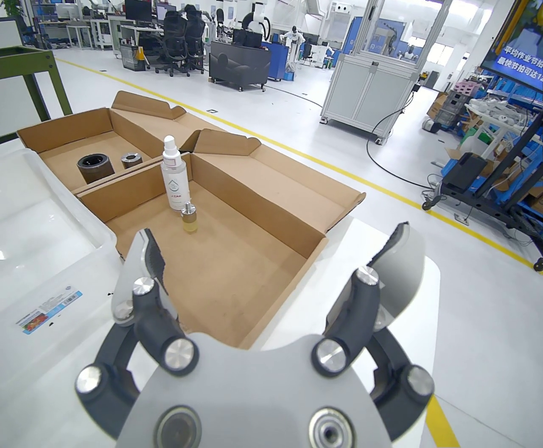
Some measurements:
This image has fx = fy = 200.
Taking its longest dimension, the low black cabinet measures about 1.05 metres.
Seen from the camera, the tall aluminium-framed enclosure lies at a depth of 2.51 metres.
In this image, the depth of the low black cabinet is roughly 3.11 metres.
